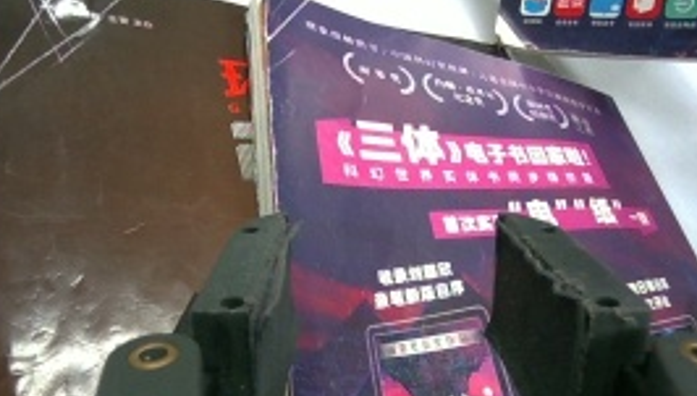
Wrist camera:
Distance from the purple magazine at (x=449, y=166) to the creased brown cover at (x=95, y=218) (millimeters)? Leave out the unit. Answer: 113
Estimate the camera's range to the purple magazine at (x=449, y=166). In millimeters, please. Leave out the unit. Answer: 196
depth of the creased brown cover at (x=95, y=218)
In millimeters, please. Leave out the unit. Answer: 143
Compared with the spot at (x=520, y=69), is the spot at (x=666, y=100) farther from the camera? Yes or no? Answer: Yes
